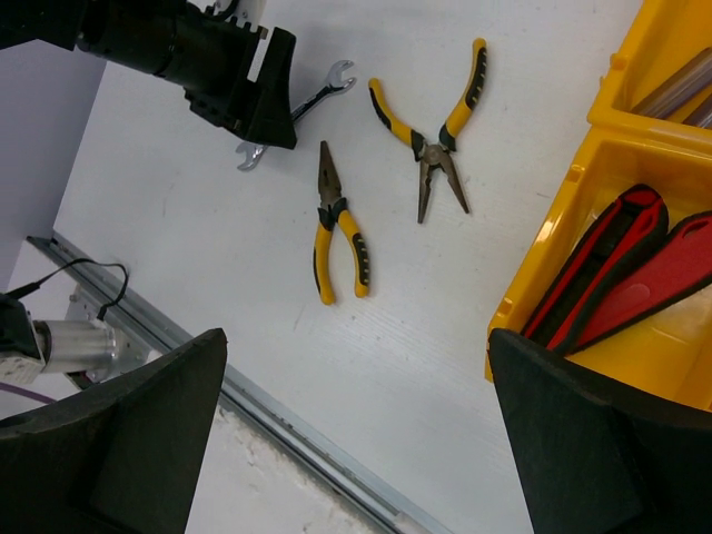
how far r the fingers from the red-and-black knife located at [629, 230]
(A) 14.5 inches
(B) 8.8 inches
B
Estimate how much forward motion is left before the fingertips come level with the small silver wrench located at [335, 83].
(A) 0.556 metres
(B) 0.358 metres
B
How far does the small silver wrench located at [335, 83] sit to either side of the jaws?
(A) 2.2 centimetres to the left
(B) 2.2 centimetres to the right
A
